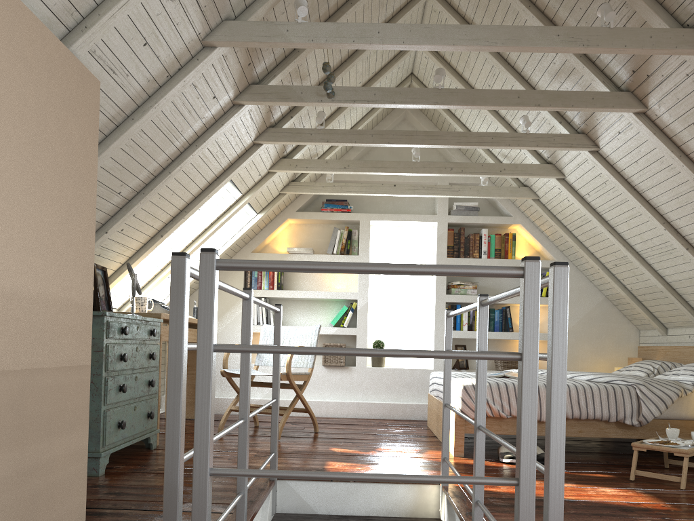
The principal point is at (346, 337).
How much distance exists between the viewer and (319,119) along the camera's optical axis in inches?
145

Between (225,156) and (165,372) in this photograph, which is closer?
(225,156)

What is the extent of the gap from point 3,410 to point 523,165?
3694mm

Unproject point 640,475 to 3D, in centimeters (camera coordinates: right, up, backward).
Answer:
(147, -68, -298)

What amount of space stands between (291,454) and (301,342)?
118cm

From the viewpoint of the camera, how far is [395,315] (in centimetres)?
572

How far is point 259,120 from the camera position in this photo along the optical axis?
11.4 ft

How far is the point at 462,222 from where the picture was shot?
5.36m

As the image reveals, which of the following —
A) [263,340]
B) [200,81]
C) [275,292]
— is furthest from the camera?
[275,292]

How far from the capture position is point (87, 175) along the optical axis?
6.65ft

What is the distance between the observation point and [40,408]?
69.5 inches

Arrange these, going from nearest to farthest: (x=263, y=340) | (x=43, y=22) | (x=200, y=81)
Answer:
(x=43, y=22) → (x=200, y=81) → (x=263, y=340)

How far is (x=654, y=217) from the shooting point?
365cm

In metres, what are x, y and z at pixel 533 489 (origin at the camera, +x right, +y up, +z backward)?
(0.37, -0.30, -1.17)

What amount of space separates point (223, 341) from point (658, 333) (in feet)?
12.2

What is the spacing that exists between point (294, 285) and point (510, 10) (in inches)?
118

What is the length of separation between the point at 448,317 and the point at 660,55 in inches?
59.2

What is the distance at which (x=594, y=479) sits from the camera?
3.02 m

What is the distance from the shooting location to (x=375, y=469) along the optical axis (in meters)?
3.09

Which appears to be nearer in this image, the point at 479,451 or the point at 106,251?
the point at 479,451

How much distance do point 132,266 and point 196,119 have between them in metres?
1.19

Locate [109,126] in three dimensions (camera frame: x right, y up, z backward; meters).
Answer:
(-0.98, 0.87, -2.47)

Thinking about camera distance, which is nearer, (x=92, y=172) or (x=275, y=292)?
(x=92, y=172)
